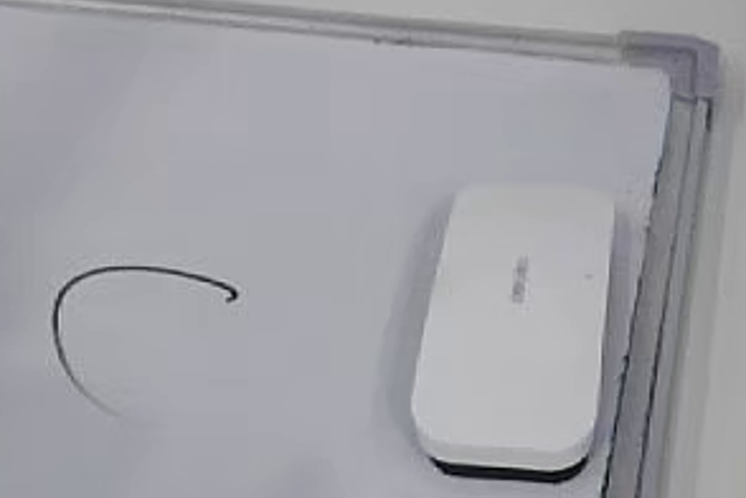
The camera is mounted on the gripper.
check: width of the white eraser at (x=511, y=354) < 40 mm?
No
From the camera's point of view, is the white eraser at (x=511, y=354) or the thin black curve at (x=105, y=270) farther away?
The thin black curve
